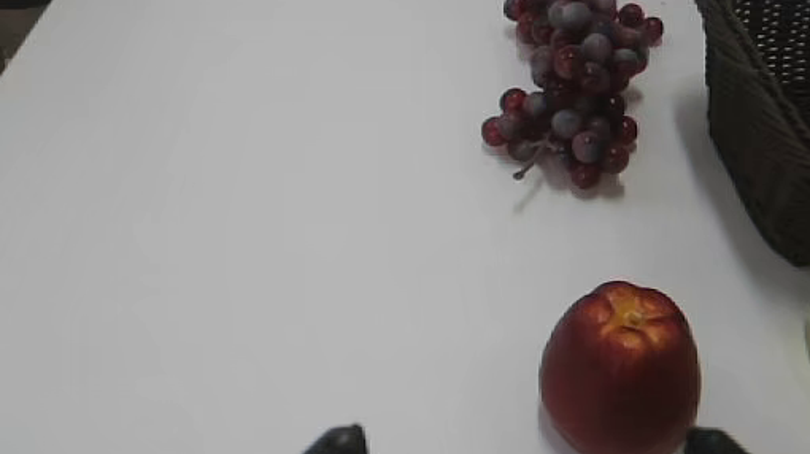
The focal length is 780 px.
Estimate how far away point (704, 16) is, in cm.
44.5
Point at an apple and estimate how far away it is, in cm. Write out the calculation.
Position in the image: (620, 367)
Edges: (540, 374), (699, 374)
Span in the image = 699 − 540 = 159 px
True span ≈ 6.8 cm
Distance = focal length × true span ÷ span in the image = 780 × 6.8 ÷ 159 = 33.4 cm
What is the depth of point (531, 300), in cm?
41.6
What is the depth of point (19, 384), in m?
0.359
